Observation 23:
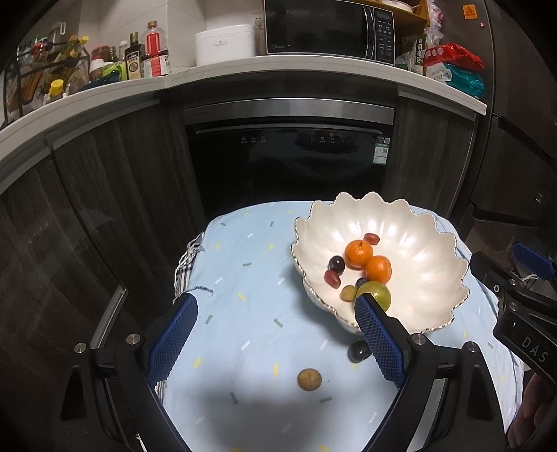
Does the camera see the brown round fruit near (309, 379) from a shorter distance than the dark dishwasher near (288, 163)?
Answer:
Yep
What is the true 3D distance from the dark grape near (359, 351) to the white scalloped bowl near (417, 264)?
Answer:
Looks like 202 mm.
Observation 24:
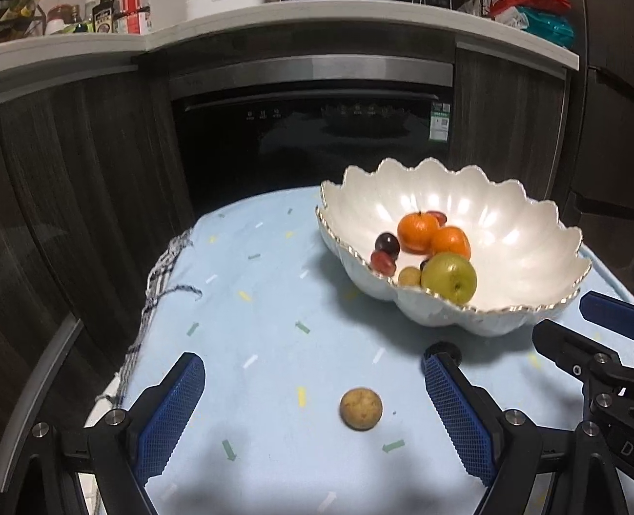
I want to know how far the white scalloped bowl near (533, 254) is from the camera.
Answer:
Approximately 273 mm.
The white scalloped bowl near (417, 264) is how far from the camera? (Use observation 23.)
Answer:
311 mm, roughly.
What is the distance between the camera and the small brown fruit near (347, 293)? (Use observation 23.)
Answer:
That's 271 mm.
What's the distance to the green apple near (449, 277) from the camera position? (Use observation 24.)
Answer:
Depth: 216 mm.
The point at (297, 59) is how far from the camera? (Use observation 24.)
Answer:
478 mm from the camera.
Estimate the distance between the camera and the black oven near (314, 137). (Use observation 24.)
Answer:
The camera is 575 mm from the black oven near (314, 137).
